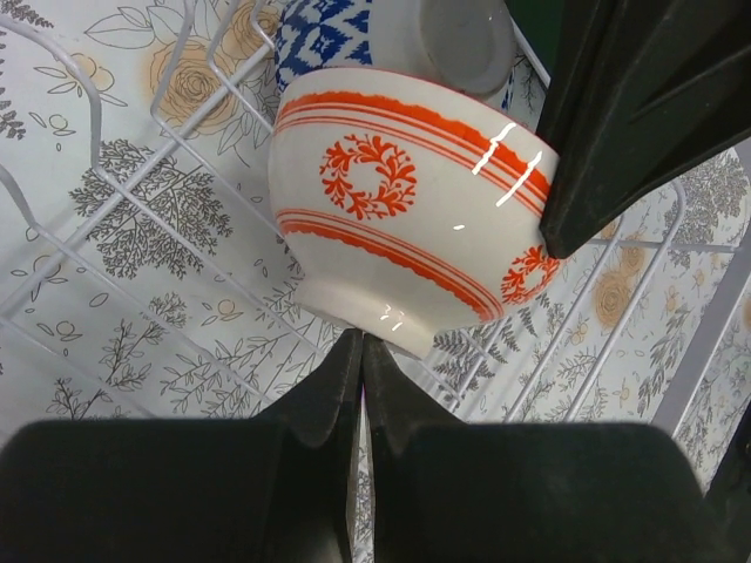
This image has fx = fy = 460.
Q1. how wide the orange patterned bowl is?
A1. 3.5 in.

Q2. Report the depth value at the orange patterned bowl.
A2. 4.5 in.

